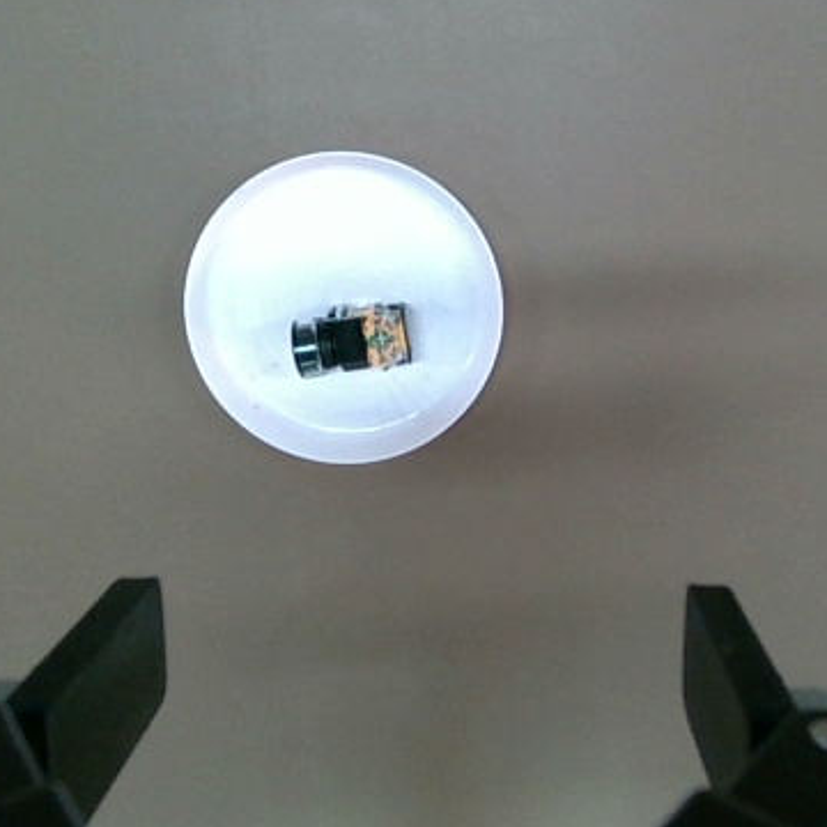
measured fingertip distance to the round white plate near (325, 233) ... 38.0 centimetres.
